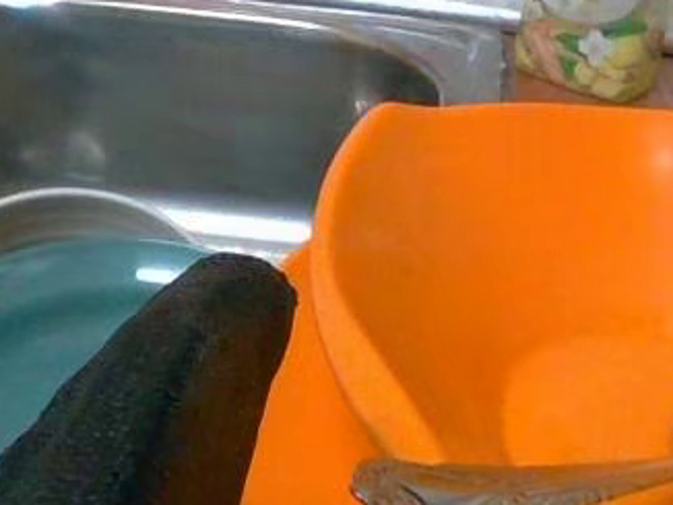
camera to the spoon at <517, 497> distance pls about 4.8 in
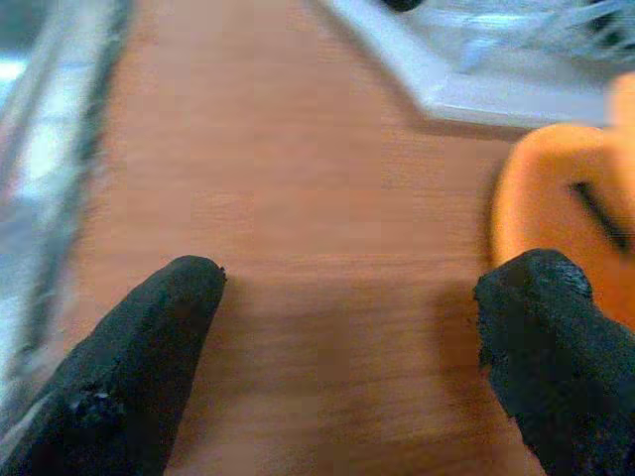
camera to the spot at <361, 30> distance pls about 8.3 in
